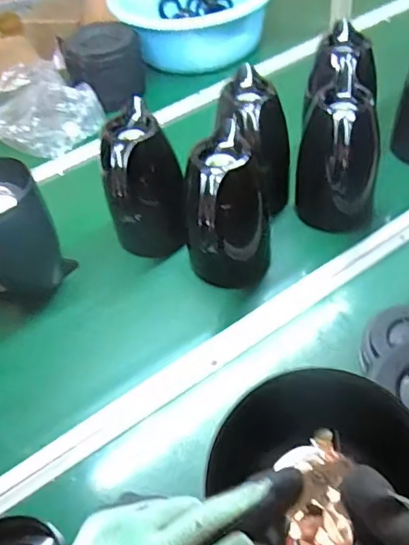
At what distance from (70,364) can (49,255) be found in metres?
0.170

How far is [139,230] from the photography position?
83.5 centimetres

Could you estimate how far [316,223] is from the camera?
0.872 meters

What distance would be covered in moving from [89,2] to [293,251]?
150.6 centimetres

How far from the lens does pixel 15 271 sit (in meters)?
0.792

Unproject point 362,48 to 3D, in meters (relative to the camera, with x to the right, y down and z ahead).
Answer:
(0.251, -0.353, 0.839)

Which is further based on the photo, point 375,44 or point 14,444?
point 375,44

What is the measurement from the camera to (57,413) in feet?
2.317

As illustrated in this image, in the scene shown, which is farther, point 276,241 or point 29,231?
point 276,241

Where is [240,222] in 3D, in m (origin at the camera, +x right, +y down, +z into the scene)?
(0.051, -0.069, 0.730)

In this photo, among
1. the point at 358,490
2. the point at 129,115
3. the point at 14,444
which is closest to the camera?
the point at 358,490

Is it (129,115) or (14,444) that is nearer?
(14,444)

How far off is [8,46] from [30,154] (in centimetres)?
73.4

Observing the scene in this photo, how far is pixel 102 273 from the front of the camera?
0.845m

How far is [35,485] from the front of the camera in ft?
2.001

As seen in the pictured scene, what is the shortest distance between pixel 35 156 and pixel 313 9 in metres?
0.762

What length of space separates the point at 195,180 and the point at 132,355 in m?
0.263

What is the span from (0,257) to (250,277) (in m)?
0.368

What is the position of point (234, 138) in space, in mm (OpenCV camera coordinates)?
(42, -178, 708)

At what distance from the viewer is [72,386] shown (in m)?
0.719

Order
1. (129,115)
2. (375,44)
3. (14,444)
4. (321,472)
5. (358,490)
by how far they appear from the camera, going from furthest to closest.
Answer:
1. (375,44)
2. (129,115)
3. (14,444)
4. (321,472)
5. (358,490)

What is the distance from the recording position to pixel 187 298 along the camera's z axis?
0.801 metres

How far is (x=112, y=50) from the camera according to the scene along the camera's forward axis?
3.508ft
